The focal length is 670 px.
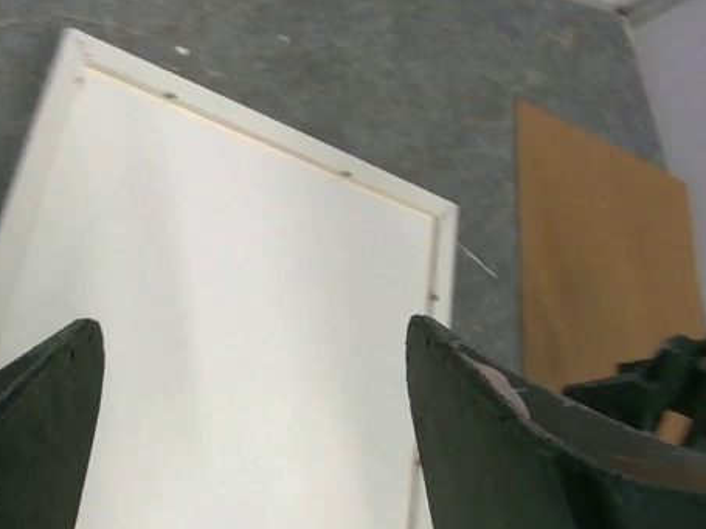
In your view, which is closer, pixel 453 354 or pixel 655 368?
pixel 453 354

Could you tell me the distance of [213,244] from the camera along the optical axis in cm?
46.5

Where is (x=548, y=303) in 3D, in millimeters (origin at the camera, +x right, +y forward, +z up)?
(182, 669, -37)

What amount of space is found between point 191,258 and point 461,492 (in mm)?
367

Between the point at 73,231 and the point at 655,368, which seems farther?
the point at 655,368

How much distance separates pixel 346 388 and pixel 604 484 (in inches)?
17.56

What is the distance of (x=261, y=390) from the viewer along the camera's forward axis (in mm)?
464

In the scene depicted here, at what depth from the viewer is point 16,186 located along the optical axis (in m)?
0.37

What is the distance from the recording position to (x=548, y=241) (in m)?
0.69

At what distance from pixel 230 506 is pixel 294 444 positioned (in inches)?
2.45

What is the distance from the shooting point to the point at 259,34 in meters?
0.53

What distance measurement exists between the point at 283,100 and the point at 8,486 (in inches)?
18.72

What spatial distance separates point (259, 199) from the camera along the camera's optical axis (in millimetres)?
494

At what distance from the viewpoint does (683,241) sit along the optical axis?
0.85 metres

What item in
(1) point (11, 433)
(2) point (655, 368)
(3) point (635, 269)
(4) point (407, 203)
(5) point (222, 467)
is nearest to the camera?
(1) point (11, 433)

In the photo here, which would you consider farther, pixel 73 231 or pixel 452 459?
pixel 73 231

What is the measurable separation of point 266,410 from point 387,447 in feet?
0.35

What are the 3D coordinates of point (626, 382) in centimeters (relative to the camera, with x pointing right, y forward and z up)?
(18.8, 50.1, -8.2)

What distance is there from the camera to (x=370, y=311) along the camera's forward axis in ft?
1.76

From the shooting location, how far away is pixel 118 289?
1.366 ft

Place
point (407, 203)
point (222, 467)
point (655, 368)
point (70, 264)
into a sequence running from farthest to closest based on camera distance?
1. point (407, 203)
2. point (655, 368)
3. point (222, 467)
4. point (70, 264)

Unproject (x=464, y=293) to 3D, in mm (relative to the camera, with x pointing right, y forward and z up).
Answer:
(94, 604, -25)
